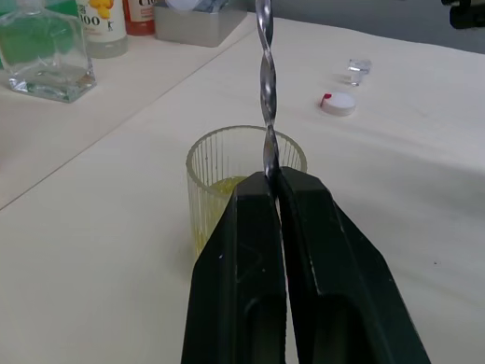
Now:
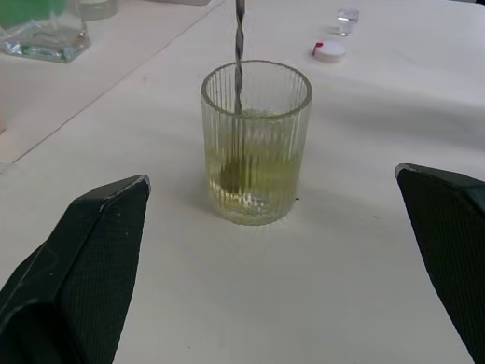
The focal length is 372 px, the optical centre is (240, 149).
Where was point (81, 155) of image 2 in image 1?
[68, 207]
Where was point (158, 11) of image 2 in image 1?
[168, 51]
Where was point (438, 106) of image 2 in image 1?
[452, 171]
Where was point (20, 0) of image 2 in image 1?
[27, 40]
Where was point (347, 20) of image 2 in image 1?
[358, 70]
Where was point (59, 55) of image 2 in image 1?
[62, 94]
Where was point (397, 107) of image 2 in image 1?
[407, 170]
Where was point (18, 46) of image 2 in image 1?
[23, 83]
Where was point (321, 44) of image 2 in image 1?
[329, 95]
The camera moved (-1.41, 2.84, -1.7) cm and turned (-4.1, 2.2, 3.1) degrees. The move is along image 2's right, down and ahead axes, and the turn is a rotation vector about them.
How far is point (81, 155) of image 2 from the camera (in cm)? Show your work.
Same point in image 1: (68, 207)
Lens distortion: small
With the camera's turn undone = (68, 207) rotated by (4.1, -2.2, -3.1) degrees = (55, 190)
Disparity in y = 190 - 155 = 35 px
Pixels from centre = 190 - 149 = 41 px
Depth = (focal length * move down - pixels from centre * move ahead) / disparity = (372 * 2.84 - 41 * (-1.7)) / 35 = (1056.48 - (-69.7)) / 35 = 1126.18 / 35 = 32.2 cm
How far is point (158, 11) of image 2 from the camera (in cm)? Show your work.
Same point in image 1: (168, 51)
Lens distortion: small
With the camera's turn undone = (168, 51) rotated by (4.1, -2.2, -3.1) degrees = (145, 26)
Disparity in y = 26 - 11 = 15 px
Pixels from centre = 26 - 149 = -123 px
Depth = (focal length * move down - pixels from centre * move ahead) / disparity = (372 * 2.84 - (-123) * (-1.7)) / 15 = (1056.48 - 209.1) / 15 = 847.38 / 15 = 56.5 cm
